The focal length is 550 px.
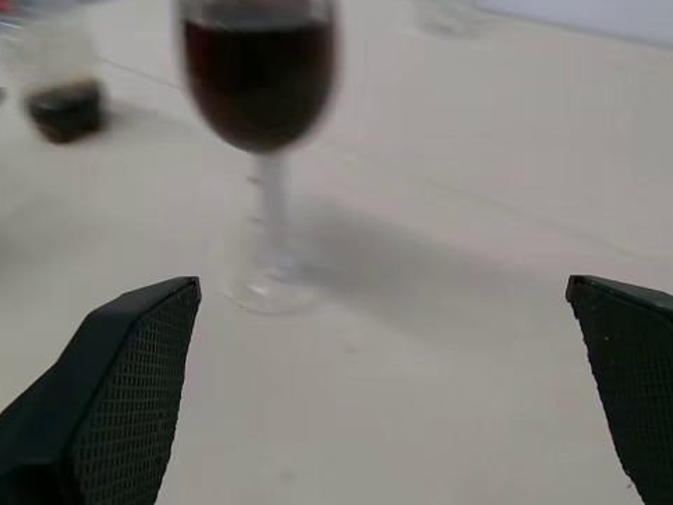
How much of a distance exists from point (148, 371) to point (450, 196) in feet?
1.046

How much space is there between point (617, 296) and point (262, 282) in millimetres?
237

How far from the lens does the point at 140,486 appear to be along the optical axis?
0.238ft

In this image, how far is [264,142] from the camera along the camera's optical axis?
0.246 metres

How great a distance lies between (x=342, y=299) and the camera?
11.84 inches

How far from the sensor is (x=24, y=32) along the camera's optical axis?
0.386 metres

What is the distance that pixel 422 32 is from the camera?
0.597 metres

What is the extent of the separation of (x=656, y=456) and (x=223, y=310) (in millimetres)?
241

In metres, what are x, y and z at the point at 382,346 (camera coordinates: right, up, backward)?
(0.023, -0.048, -0.278)

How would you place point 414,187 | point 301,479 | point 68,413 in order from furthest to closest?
point 414,187 > point 301,479 > point 68,413

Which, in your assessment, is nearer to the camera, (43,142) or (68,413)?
(68,413)

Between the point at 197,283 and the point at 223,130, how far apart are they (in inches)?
6.03

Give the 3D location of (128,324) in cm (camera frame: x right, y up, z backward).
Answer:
(-2.8, -1.0, -7.3)

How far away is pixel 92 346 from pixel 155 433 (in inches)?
0.67

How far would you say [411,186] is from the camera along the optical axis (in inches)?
14.99

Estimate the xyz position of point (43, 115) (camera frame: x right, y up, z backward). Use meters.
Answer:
(-0.225, 0.105, -0.413)

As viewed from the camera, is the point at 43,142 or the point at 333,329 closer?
the point at 333,329

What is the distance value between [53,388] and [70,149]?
40.7cm

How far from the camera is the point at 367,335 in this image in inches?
11.14

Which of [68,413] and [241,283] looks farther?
[241,283]

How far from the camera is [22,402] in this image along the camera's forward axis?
63mm

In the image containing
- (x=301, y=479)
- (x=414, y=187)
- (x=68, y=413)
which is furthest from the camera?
(x=414, y=187)

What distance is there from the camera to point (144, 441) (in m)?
0.074
